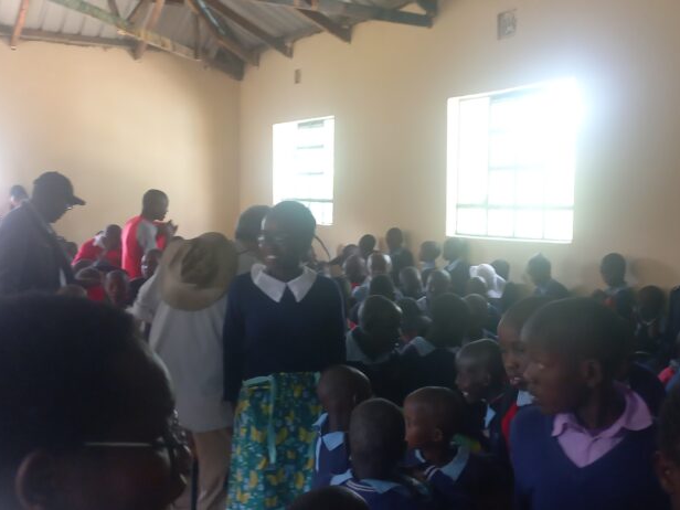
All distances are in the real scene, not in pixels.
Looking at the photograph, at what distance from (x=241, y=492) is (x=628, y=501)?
1.43m

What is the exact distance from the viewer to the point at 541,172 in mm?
6696

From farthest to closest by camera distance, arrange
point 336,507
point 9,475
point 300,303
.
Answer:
1. point 300,303
2. point 336,507
3. point 9,475

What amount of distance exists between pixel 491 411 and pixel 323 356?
593 mm

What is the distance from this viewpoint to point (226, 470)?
3.28m

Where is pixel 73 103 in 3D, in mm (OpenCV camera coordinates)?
(-3787, -2159, 10631)

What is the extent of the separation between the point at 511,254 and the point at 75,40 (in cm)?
696

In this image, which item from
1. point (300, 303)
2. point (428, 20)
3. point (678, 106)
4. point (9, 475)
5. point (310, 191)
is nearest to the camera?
point (9, 475)

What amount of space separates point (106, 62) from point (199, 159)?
6.36 feet

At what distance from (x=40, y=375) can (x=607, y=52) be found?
589 centimetres

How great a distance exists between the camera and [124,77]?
1095 centimetres

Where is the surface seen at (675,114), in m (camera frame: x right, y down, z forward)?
(2.50, -1.05, 5.42)

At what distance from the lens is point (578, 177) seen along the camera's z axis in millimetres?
6167

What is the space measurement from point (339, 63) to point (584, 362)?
816 cm

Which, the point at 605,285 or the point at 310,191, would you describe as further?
the point at 310,191

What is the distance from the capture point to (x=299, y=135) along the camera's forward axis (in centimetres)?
1049

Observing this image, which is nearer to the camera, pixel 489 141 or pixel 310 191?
pixel 489 141

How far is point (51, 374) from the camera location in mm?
796

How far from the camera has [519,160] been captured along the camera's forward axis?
6905 mm

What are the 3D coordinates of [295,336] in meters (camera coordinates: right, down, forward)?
(-0.15, 0.27, 2.47)

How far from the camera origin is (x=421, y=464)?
211 cm

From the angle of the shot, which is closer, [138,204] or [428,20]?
[428,20]

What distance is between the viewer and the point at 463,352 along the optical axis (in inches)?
107
